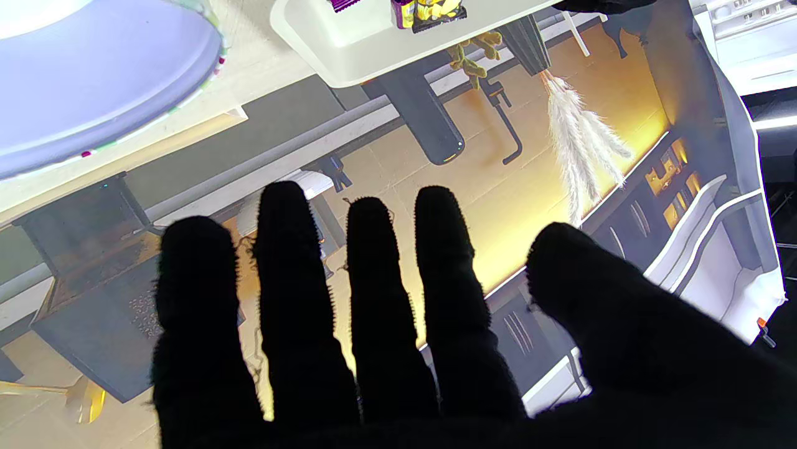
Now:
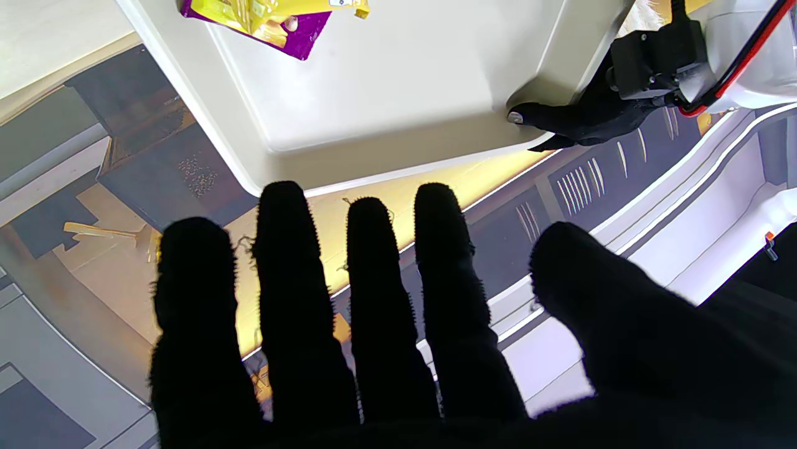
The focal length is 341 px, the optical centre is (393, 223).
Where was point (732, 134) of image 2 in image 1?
[699, 225]
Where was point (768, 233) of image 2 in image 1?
[758, 319]
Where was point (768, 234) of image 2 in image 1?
[759, 320]
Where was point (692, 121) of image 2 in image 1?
[660, 217]
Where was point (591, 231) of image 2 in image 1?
hidden
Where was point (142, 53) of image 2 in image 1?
[104, 189]
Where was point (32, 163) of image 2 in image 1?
out of view
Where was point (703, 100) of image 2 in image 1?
moved
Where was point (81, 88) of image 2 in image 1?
[30, 226]
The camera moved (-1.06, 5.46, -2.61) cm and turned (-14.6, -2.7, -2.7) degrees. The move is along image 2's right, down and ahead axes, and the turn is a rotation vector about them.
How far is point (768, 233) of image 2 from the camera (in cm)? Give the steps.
Same point in image 1: (758, 319)
Lens distortion: too large to triangulate
Depth by eye ≈ 99.7 cm
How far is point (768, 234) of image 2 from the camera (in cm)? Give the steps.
Same point in image 1: (759, 320)
Lens distortion: too large to triangulate
Depth by eye ≈ 100.1 cm
